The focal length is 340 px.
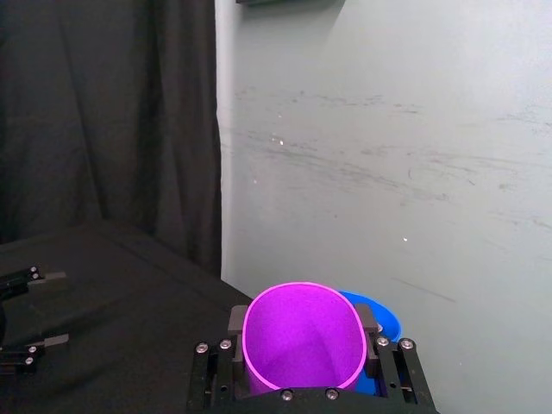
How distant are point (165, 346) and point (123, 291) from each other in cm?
15.3

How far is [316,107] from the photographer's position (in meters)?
0.710

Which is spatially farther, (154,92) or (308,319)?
(154,92)

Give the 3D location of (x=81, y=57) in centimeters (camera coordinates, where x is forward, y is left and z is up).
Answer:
(66.9, 38.5, 29.9)

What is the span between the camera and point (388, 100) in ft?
1.989

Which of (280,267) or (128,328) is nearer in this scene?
(128,328)

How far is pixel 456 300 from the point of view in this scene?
0.613 m

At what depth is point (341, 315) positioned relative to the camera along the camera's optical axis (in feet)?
0.513

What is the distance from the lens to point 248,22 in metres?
0.773

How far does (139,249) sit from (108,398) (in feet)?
1.134

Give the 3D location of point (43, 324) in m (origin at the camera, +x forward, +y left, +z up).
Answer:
(0.461, 0.318, -0.161)

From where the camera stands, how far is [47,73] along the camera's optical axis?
25.39 inches

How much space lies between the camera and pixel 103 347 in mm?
428

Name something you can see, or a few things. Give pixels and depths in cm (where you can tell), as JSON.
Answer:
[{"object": "blue cup", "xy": [380, 316]}, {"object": "purple cup", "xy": [302, 338], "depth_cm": 16.8}]

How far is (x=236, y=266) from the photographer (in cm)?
104.8

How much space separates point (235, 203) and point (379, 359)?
0.860 meters

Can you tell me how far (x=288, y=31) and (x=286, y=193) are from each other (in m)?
0.357

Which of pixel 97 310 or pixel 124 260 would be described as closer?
pixel 97 310
